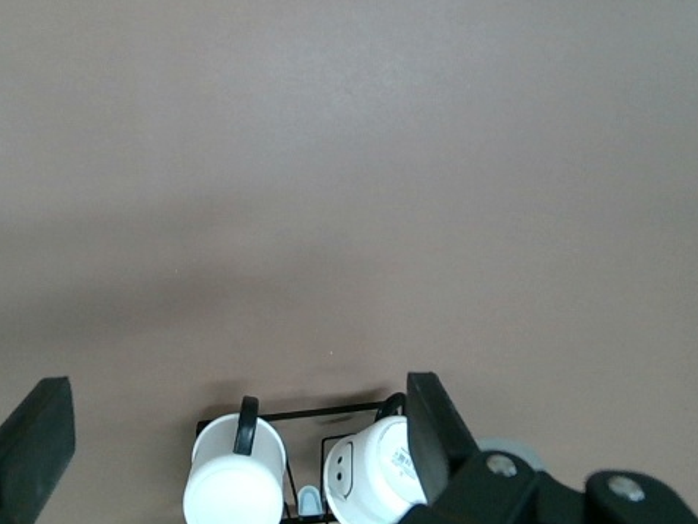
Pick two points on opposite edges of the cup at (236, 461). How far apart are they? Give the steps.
True span ≈ 8.6 cm
Edge pixels: (192, 461), (286, 461)
Apparent span = 286 - 192 = 94 px
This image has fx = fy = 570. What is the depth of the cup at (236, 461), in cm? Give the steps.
Distance from the camera = focal length · true span / apparent span = 570 · 8.6 / 94 = 52.1 cm
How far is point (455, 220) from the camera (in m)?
0.622
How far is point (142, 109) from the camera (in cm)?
60.3
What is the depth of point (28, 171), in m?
0.605
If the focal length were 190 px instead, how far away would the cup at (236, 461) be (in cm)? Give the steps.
Distance from the camera = focal length · true span / apparent span = 190 · 8.6 / 94 = 17.4 cm
